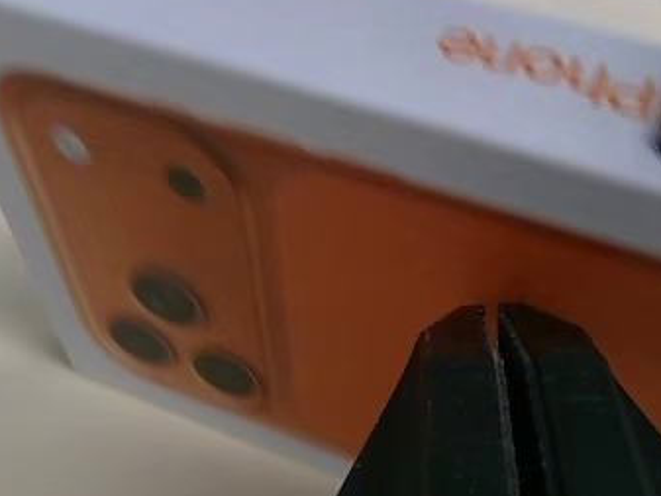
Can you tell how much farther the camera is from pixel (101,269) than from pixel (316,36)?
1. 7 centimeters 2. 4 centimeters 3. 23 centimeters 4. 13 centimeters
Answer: 2
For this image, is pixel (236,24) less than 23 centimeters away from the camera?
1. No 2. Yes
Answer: 2
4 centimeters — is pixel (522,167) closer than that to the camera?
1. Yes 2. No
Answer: 2
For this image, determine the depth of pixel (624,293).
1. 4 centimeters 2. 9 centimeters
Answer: 2
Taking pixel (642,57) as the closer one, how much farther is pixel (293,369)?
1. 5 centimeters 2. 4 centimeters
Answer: 2
